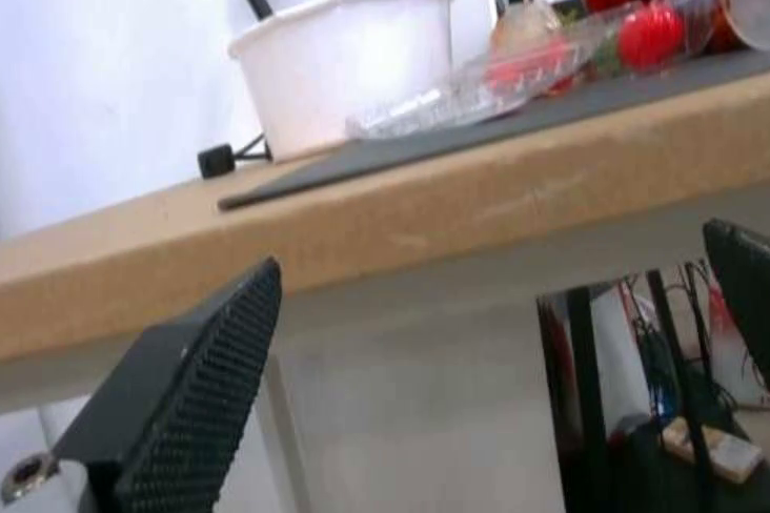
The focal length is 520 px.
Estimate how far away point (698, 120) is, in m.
0.15
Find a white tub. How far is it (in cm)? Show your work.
Pixel: (325, 60)
Edge pixels: (253, 101), (449, 18)
Span in the image = √((449 - 253)² + (101 - 18)²) = 213 px
Real span ≈ 19.2 cm
Depth = focal length × real span / span in the image = 520 × 19.2 / 213 = 46.9 cm
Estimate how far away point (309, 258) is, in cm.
17.1
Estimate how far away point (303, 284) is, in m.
0.17
